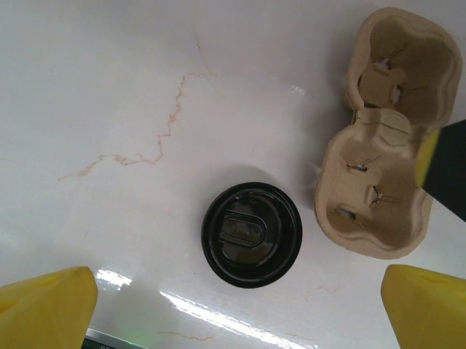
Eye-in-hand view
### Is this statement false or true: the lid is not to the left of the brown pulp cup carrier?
False.

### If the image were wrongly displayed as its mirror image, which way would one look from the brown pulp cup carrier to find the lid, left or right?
Right.

